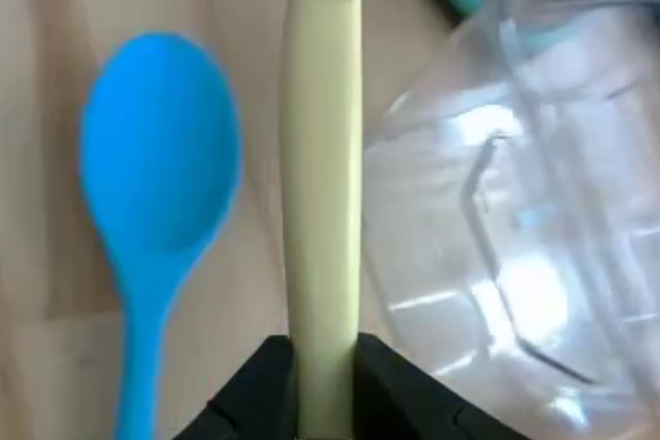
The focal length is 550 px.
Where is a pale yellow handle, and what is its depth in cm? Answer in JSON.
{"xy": [322, 82], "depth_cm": 9.1}
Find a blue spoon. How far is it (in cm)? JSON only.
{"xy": [159, 141], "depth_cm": 19.8}
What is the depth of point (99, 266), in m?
0.193
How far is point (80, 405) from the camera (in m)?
0.180
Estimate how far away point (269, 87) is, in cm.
24.3
